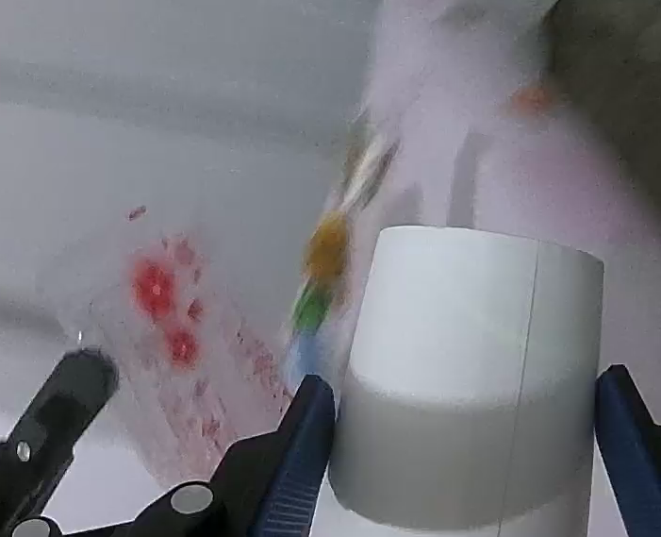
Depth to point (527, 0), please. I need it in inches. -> 40.3 inches
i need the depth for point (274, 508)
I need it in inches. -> 3.4 inches
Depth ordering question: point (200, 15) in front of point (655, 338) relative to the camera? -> no
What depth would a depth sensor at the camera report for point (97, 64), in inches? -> 40.2 inches
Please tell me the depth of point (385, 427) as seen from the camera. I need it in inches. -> 4.2 inches
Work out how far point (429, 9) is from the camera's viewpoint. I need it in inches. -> 21.4 inches
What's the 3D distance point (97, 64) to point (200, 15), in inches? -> 9.0 inches
